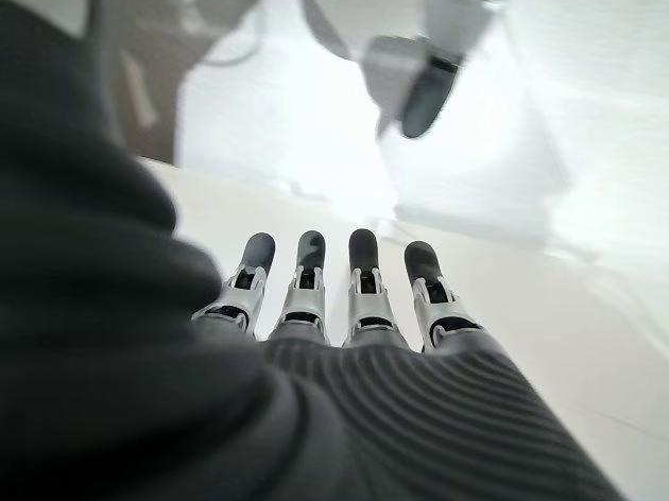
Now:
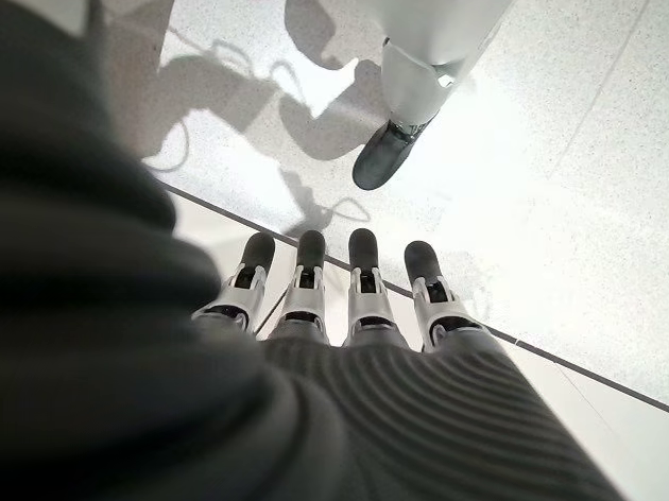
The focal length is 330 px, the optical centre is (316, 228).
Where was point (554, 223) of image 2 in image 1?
[636, 135]
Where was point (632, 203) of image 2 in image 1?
out of view
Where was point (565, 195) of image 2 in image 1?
[643, 102]
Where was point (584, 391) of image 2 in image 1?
out of view
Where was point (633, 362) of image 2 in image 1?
out of view
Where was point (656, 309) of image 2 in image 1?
out of view
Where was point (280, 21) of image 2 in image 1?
out of view
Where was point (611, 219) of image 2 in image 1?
out of view
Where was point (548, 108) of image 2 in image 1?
[607, 10]
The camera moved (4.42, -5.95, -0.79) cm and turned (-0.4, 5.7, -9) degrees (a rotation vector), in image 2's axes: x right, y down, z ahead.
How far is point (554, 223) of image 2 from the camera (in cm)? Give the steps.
In image 1: (636, 135)
Lens distortion: too large to triangulate
Estimated depth ≈ 53.6 cm
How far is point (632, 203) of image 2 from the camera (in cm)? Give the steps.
In image 1: out of view, so can't triangulate
Estimated depth ≈ 51.7 cm
